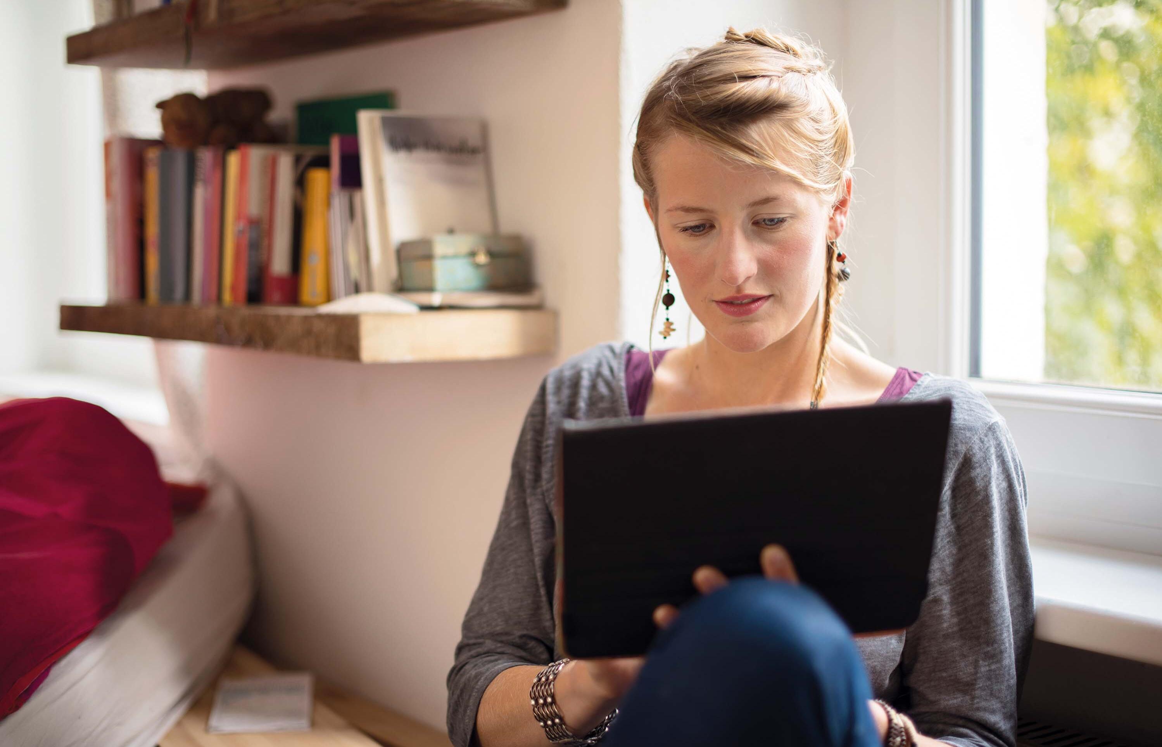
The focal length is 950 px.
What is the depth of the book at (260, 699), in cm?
151.0
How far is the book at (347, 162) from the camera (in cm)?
136.7
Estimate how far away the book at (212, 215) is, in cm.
160.7
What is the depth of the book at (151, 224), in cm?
172.7
